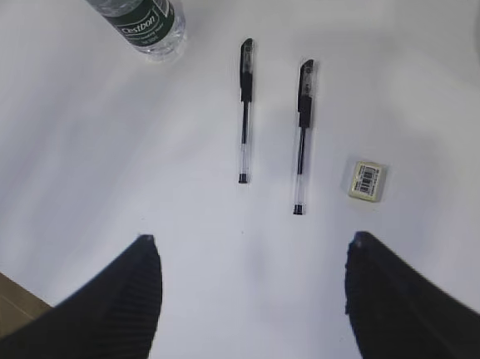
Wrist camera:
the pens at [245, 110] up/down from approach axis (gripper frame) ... down: 4.9 cm
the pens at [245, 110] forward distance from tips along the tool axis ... 28.8 cm
